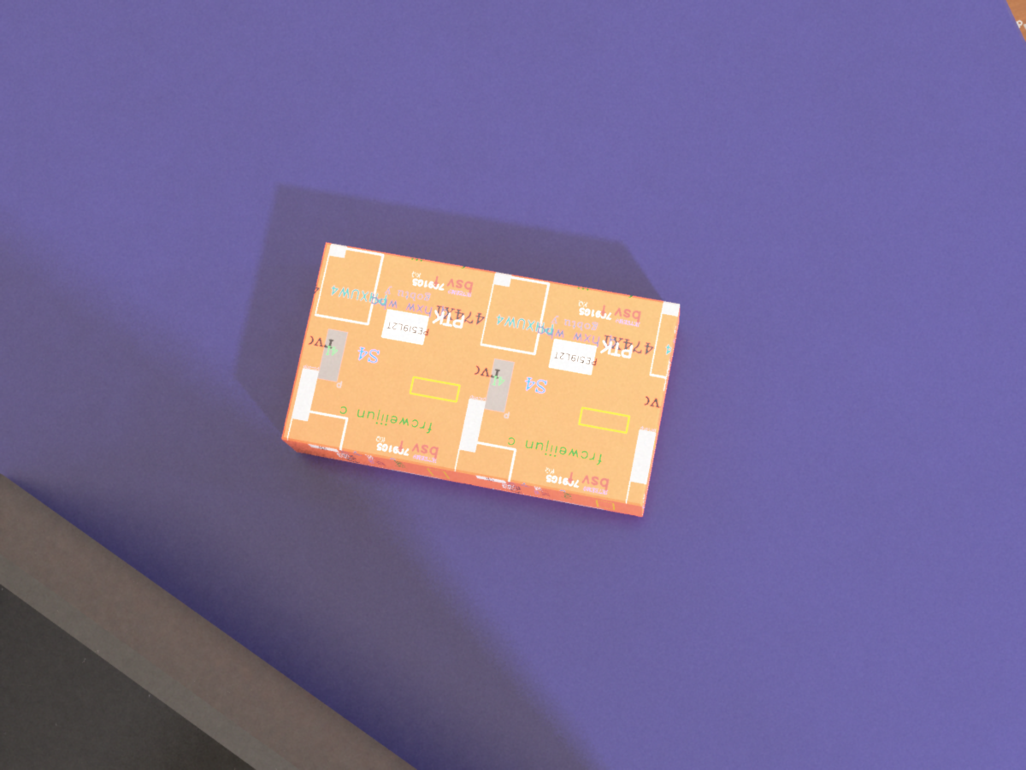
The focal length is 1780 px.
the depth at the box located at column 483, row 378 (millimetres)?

Approximately 683 mm.

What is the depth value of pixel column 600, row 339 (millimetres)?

Approximately 682 mm.

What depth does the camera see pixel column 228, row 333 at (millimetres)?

Approximately 727 mm.

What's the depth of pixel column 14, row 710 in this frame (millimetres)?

Approximately 698 mm.

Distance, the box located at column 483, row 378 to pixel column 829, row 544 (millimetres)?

Approximately 150 mm.

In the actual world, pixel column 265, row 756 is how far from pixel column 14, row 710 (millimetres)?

Approximately 263 mm.

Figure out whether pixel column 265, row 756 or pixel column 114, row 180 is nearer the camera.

Pixel column 265, row 756.

